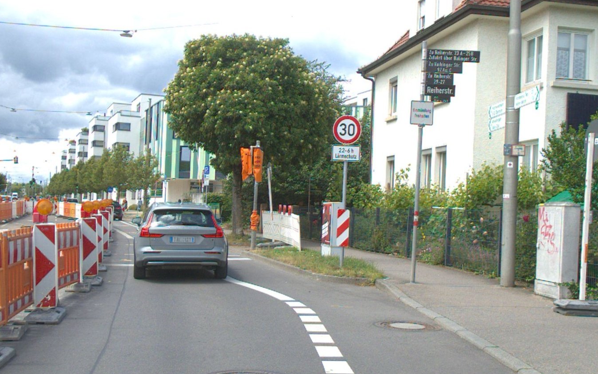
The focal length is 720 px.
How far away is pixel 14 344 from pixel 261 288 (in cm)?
605

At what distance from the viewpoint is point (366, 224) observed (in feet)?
83.5

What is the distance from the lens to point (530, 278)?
13.6 meters

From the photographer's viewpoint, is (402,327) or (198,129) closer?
(402,327)

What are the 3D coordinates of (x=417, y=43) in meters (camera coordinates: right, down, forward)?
(4.36, -5.03, 26.81)

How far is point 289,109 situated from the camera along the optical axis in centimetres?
2462

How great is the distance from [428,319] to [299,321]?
71.1 inches

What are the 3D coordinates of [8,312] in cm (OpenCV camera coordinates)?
(-320, 131, 768)

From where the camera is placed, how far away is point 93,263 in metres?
13.0

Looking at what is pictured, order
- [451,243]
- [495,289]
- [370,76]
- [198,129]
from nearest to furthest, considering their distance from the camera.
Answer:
[495,289] → [451,243] → [198,129] → [370,76]

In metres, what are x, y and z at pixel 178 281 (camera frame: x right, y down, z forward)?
(-2.31, 1.72, 13.55)

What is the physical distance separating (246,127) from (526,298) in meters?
13.2

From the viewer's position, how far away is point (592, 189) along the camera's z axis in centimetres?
1293

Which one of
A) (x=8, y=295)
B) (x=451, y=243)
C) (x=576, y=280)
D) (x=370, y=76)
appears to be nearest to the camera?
(x=8, y=295)

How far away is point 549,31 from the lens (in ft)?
71.0

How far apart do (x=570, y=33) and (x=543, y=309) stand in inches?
535

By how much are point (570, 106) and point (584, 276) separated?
34.7ft

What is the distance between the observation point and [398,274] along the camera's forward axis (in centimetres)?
1435

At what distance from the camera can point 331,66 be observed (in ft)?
120

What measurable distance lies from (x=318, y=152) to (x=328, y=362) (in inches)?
799

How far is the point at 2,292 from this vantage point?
743 centimetres

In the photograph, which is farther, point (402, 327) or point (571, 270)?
point (571, 270)

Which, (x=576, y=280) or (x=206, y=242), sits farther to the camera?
(x=206, y=242)
